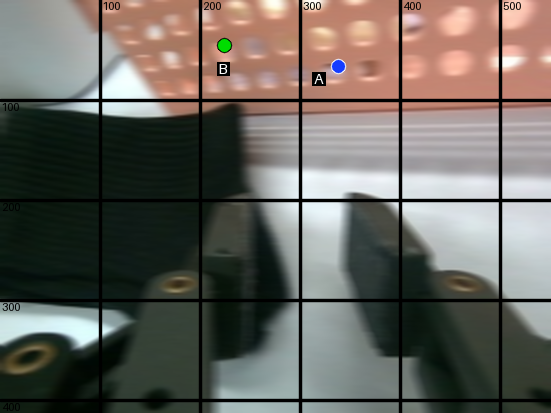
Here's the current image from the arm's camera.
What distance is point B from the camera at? 16 centimeters
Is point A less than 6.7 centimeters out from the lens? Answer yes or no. no
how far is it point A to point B 5 centimeters
